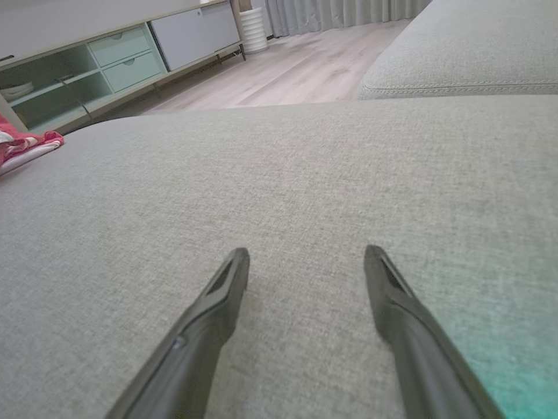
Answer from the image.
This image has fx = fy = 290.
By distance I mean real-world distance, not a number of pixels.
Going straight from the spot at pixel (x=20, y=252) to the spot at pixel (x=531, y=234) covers 0.254 m.
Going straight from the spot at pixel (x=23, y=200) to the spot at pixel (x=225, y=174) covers 0.187 m.
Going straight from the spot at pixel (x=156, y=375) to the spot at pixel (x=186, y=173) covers 0.152 m.
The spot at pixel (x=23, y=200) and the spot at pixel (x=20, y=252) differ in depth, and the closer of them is the spot at pixel (x=20, y=252).
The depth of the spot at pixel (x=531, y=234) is 0.089 m.
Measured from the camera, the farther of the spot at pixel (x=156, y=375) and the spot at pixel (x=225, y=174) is the spot at pixel (x=225, y=174).
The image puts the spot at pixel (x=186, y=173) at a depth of 0.196 m.
